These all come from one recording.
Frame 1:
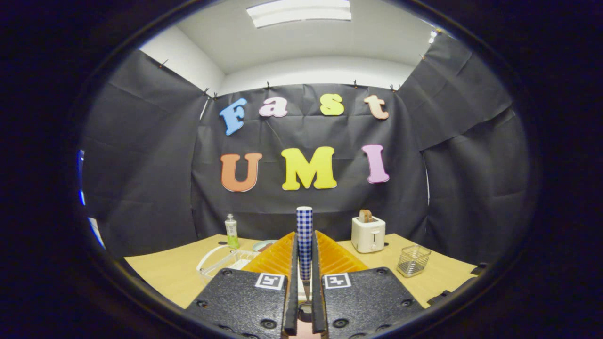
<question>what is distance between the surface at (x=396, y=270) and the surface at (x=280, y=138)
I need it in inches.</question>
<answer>41.4</answer>
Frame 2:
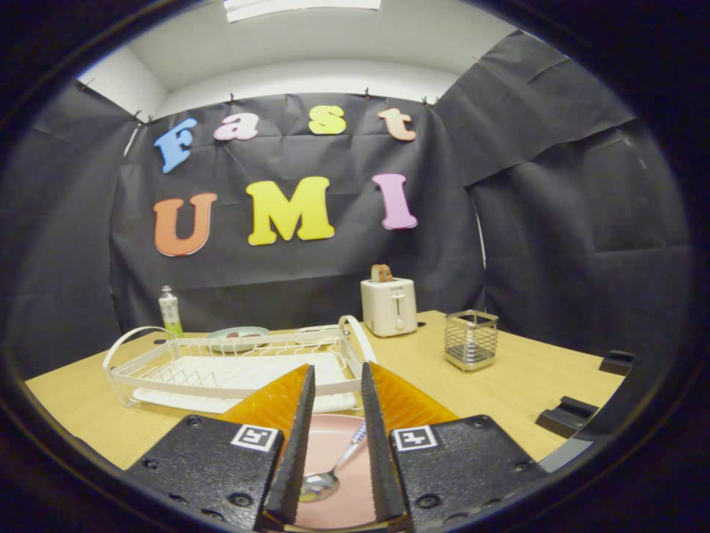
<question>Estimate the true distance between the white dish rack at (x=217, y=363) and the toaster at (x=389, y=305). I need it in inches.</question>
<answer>17.4</answer>
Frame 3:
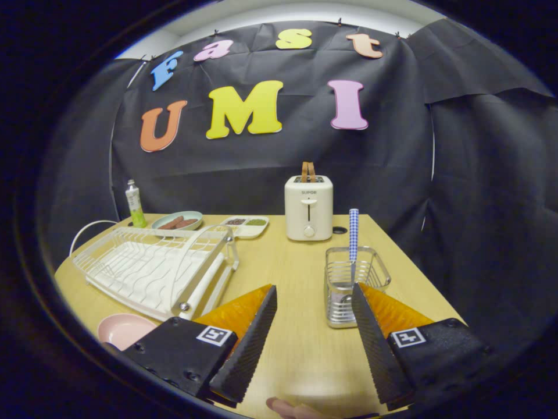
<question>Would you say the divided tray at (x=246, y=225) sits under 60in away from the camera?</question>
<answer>Yep</answer>
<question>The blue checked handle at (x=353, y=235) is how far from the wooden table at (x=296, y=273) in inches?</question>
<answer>7.0</answer>
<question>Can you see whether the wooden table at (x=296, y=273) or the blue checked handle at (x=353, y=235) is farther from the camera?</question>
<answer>wooden table</answer>
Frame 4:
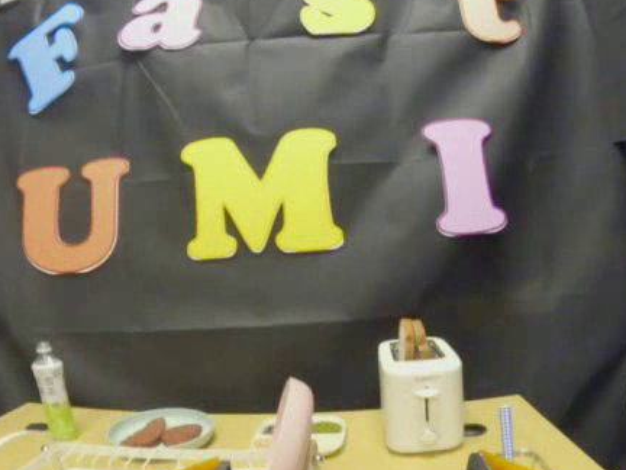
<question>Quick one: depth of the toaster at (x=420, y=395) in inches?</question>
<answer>24.7</answer>
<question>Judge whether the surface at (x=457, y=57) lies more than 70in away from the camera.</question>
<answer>Nope</answer>
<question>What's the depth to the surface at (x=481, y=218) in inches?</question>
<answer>39.4</answer>
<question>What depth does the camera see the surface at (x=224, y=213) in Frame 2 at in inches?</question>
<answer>33.3</answer>
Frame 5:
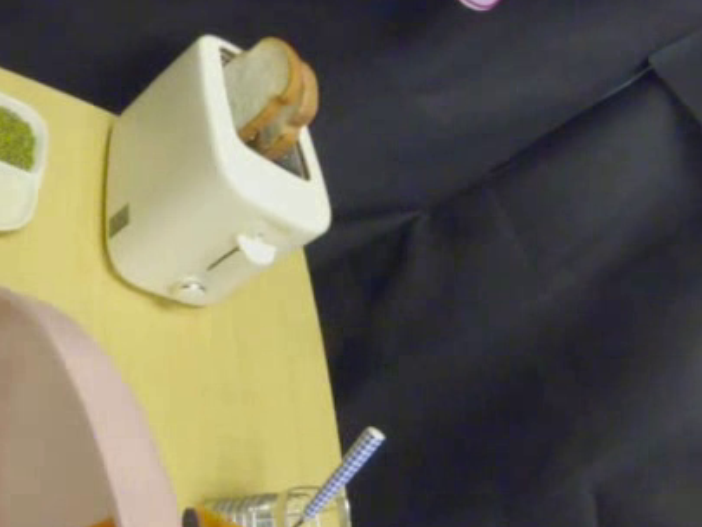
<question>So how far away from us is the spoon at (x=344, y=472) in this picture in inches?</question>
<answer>13.5</answer>
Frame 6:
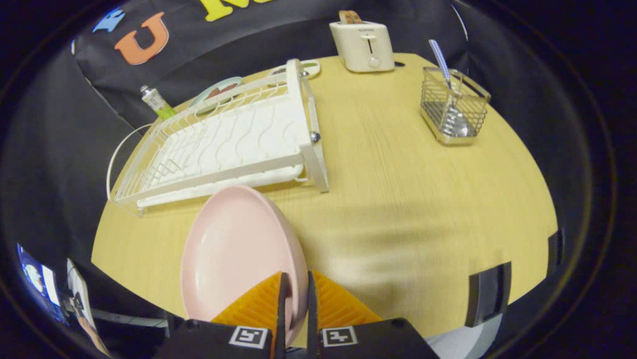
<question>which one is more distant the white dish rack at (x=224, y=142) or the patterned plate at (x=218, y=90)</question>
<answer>patterned plate</answer>
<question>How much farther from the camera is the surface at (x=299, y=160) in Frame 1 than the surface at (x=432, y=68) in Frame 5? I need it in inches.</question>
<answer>8.7</answer>
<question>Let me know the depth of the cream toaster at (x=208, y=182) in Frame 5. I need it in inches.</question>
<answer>14.9</answer>
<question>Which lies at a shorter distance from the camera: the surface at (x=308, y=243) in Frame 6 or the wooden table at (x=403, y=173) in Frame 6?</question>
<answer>surface at (x=308, y=243) in Frame 6</answer>
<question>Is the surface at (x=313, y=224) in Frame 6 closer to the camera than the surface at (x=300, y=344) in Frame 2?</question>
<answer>Yep</answer>
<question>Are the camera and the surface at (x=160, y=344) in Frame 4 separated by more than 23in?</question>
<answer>Yep</answer>
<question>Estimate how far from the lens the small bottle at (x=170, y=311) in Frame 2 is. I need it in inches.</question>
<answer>20.5</answer>
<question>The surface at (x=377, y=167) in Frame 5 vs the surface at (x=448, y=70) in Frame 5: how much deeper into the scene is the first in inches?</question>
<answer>6.0</answer>
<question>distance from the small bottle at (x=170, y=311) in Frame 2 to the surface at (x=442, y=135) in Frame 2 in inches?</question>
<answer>61.7</answer>
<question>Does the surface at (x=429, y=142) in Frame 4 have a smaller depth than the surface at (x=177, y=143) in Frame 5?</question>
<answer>Nope</answer>
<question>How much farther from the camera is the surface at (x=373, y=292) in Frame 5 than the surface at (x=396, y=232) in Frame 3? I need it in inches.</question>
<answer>11.5</answer>
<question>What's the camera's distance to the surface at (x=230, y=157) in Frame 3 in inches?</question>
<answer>30.2</answer>
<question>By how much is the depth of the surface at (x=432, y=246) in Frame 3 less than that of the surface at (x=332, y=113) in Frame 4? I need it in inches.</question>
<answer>15.4</answer>
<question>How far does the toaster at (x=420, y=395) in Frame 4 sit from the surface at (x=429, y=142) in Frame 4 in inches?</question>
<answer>25.8</answer>
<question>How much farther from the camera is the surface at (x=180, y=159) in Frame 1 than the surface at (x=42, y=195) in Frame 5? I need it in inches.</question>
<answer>13.9</answer>
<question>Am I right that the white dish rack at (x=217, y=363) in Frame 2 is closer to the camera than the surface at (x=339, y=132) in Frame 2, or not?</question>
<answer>Yep</answer>
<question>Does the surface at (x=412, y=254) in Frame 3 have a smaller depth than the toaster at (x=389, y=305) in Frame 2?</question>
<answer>Nope</answer>
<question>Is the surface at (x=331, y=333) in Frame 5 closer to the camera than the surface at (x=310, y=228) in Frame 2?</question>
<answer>Nope</answer>
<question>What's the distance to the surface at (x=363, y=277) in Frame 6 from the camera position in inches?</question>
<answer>6.5</answer>
